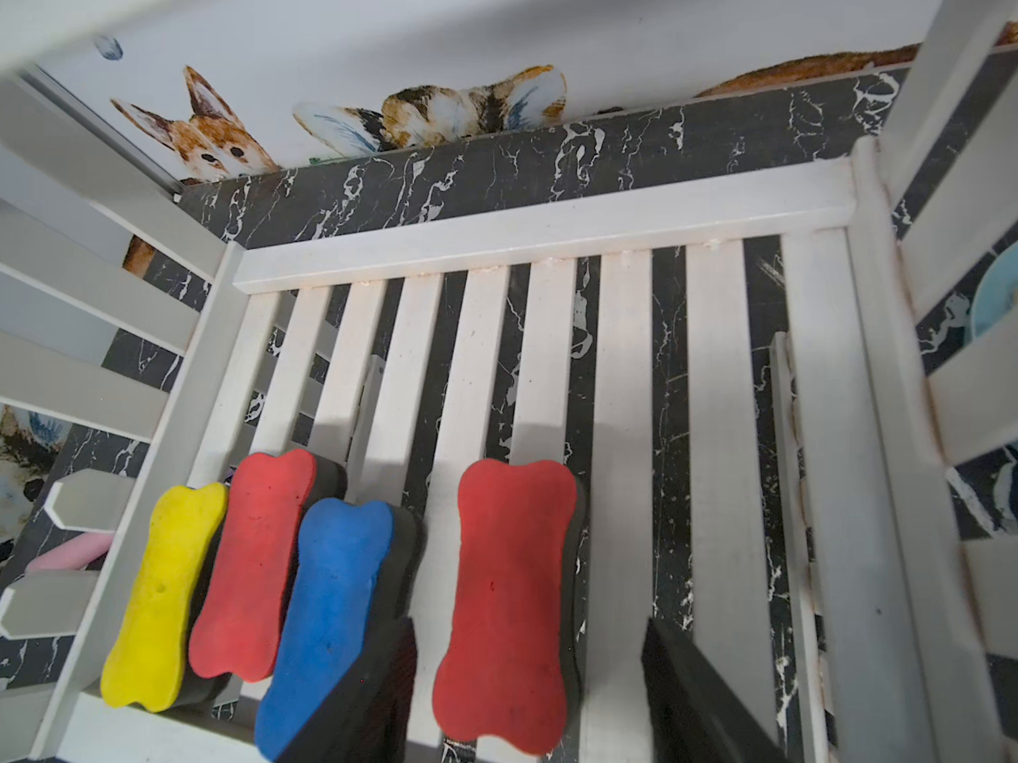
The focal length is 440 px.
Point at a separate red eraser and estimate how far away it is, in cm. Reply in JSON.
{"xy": [507, 687], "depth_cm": 11.4}
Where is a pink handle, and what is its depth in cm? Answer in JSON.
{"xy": [82, 546], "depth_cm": 38.0}
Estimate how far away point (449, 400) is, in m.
0.176
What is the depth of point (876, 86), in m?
0.318
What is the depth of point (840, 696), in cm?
11.0
